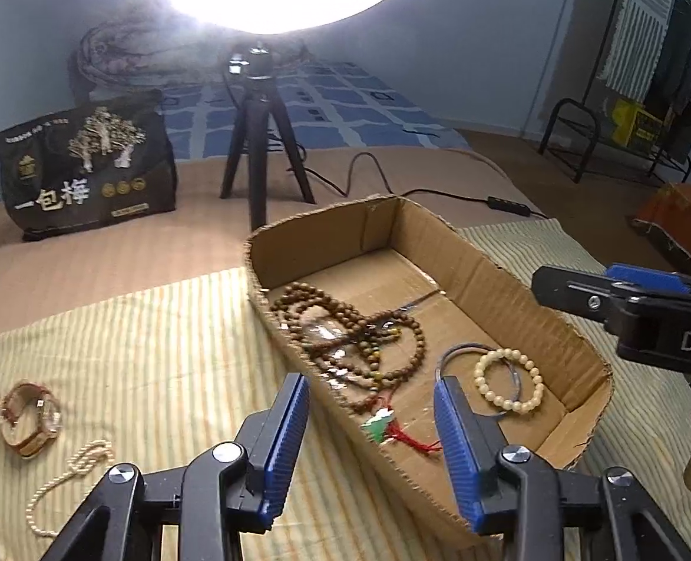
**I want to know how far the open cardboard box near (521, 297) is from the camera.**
About 27.2 centimeters.

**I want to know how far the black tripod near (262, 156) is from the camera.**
About 33.2 centimeters.

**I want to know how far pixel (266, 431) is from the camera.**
About 8.9 centimeters.

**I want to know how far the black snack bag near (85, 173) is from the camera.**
About 33.0 centimeters.

